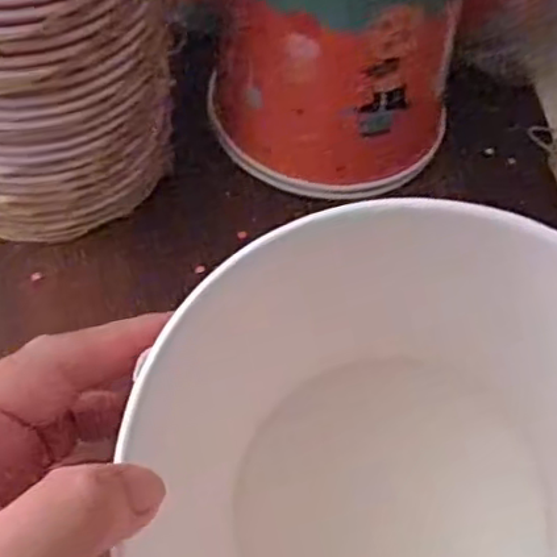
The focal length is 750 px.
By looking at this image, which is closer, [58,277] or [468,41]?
[58,277]

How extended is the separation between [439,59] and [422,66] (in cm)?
1.4

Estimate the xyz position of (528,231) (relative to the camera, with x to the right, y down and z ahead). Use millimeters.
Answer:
(69, -13, 212)

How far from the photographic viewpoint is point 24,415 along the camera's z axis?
0.647 feet

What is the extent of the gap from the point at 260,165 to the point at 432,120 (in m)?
0.114

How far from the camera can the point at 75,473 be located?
0.565 feet

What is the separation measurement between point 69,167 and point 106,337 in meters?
0.246

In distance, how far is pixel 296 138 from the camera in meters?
0.478

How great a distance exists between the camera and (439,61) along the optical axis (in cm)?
46.4

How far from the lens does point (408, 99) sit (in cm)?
46.7

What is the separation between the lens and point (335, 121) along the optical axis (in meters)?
0.459

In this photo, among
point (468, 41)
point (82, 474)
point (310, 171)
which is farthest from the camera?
point (468, 41)

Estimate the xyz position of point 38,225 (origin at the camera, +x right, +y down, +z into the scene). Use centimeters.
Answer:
(-14.5, -3.1, 45.9)

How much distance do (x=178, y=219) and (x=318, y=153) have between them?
10.2 cm

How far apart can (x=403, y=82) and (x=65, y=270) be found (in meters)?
0.229

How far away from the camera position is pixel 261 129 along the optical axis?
48.7cm

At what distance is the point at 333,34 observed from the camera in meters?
0.427

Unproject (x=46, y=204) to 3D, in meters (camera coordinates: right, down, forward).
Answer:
(-0.137, -0.043, 0.450)

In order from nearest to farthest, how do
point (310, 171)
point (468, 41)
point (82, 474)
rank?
point (82, 474) < point (310, 171) < point (468, 41)

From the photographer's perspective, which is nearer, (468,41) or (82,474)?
(82,474)

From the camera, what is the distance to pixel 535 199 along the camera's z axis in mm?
522

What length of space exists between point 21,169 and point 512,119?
0.348m

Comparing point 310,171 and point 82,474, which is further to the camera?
point 310,171
